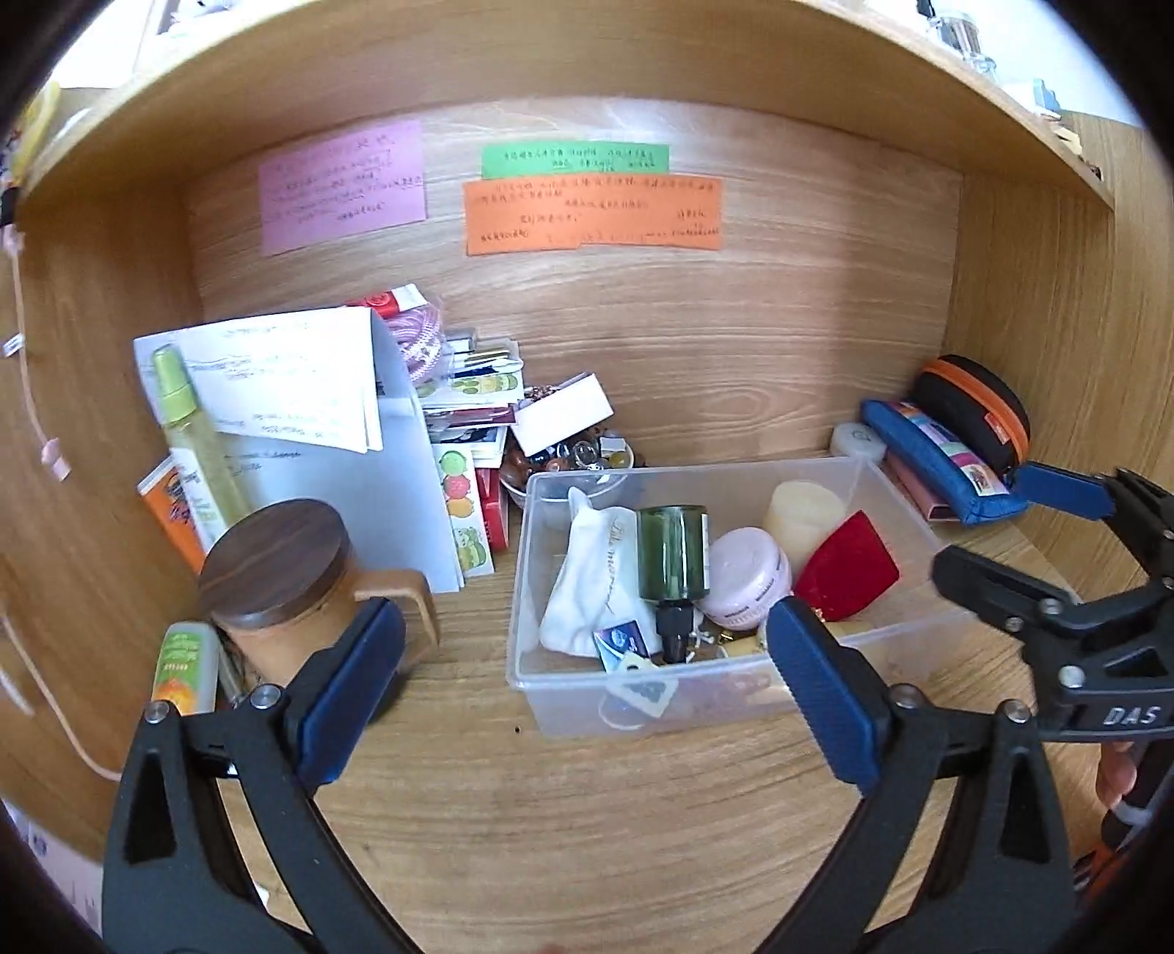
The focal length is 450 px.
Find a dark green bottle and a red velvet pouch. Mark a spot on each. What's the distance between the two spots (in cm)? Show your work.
Dark green bottle: pixel (674, 534), depth ≈ 23.9 cm
Red velvet pouch: pixel (850, 571), depth ≈ 24.3 cm
Difference in the image plane ≈ 12.1 cm
Depth difference = 24.3 − 23.9 = 0.4 cm
Straight-line distance = √(difference in the image plane² + depth difference²) = √(12.1² + 0.4²) = 12.1 cm
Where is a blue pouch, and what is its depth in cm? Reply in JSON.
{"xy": [943, 461], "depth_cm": 32.3}
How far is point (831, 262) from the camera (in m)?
0.35
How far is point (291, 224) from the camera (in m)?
0.27
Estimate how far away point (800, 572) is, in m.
0.25
